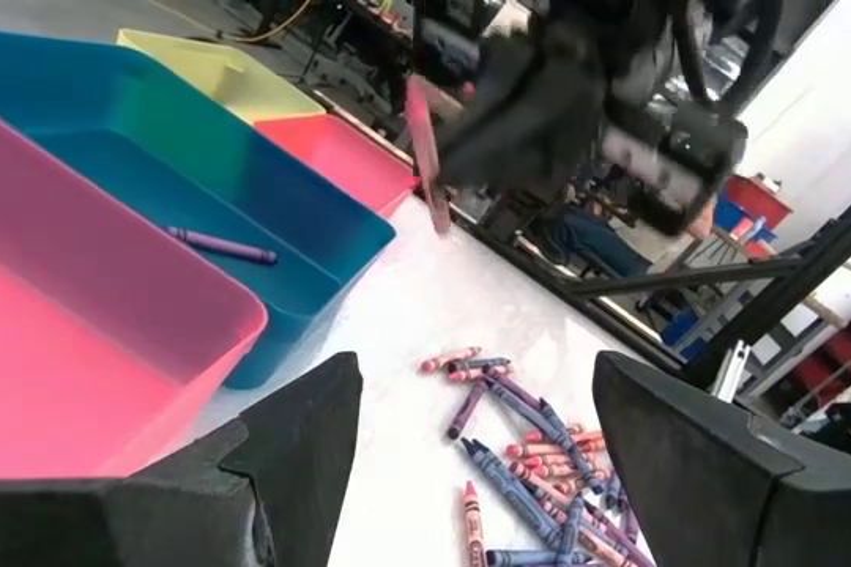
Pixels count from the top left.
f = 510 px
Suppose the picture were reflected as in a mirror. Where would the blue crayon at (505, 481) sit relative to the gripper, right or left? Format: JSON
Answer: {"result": "left"}
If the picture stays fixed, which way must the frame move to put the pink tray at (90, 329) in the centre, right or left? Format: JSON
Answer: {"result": "left"}
